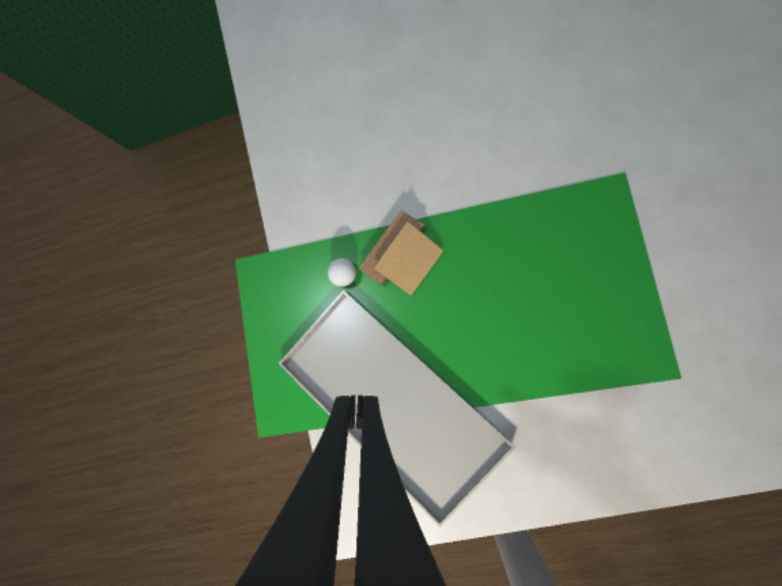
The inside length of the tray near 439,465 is 32.0 centimetres.
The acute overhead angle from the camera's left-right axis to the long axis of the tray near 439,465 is 42°.
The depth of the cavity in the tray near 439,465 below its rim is 1.5 centimetres.
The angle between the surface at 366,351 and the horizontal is 0°.
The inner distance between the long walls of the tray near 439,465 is 14.5 centimetres.
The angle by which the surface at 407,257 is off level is 25°.
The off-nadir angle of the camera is 9°.
